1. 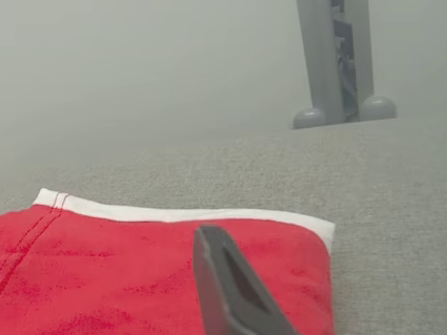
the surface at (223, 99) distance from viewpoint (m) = 0.711
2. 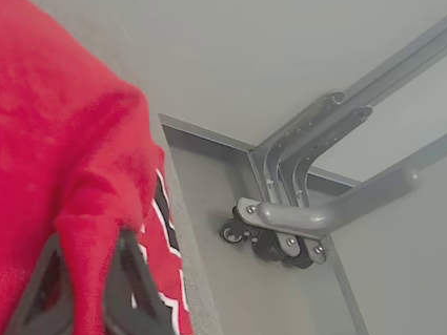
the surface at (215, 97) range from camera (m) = 0.807
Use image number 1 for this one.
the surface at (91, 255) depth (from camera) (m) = 0.225
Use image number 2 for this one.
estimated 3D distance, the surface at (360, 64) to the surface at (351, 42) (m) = 0.054
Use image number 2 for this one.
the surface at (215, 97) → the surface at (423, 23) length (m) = 0.288
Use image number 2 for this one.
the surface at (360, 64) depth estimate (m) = 0.838
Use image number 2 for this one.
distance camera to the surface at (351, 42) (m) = 0.795
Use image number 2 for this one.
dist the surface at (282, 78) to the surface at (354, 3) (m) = 0.135
